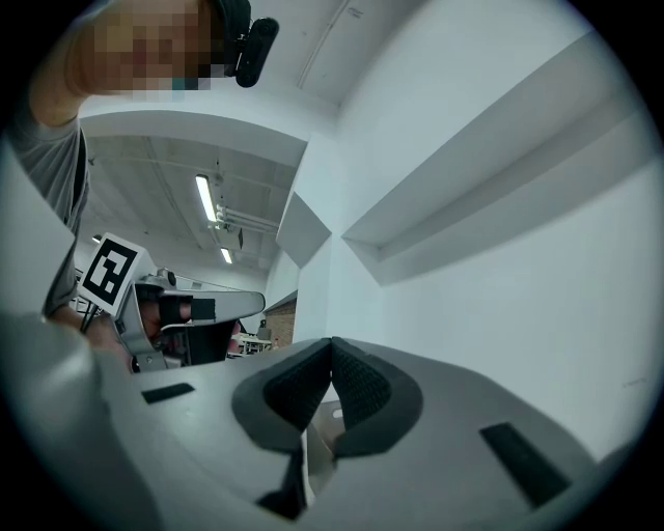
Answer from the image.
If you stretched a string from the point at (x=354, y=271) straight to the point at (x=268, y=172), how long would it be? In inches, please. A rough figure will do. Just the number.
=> 89
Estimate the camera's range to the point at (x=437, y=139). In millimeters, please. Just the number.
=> 215
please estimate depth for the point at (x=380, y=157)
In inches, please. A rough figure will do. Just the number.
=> 15
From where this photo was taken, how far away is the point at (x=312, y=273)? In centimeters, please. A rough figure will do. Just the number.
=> 61
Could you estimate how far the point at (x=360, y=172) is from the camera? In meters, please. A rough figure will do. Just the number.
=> 0.48
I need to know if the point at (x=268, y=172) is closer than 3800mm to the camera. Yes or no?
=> Yes
